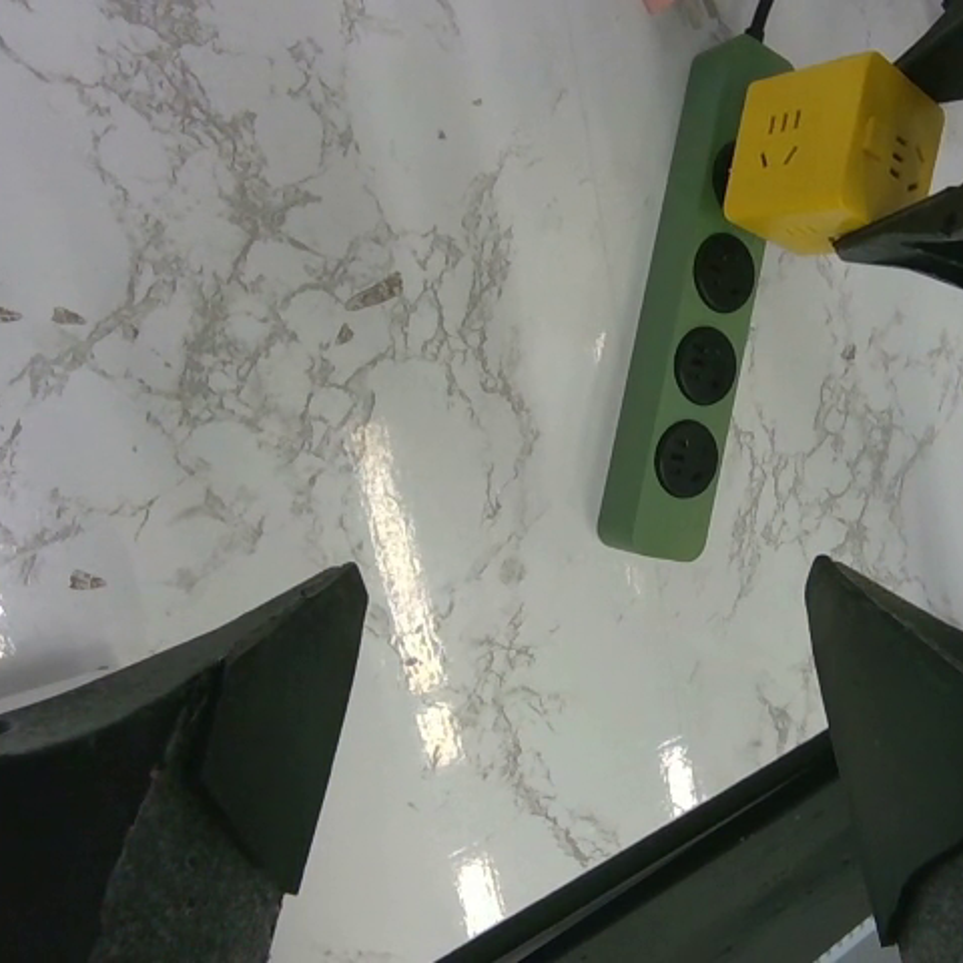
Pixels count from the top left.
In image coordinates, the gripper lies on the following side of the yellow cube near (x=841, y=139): left.
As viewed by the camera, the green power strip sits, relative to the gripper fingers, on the right.
